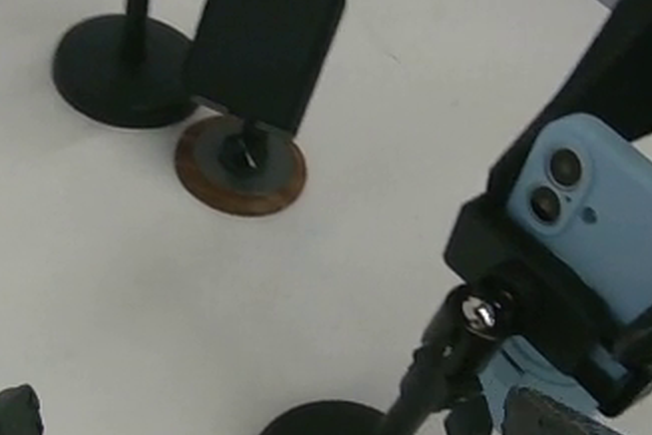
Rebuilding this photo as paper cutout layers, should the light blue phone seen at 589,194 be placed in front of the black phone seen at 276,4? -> Yes.
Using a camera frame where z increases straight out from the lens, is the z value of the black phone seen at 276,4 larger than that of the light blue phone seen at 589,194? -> Yes.
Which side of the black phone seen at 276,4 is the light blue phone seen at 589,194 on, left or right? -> Right.
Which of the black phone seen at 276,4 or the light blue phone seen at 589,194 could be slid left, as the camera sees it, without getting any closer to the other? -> The black phone.
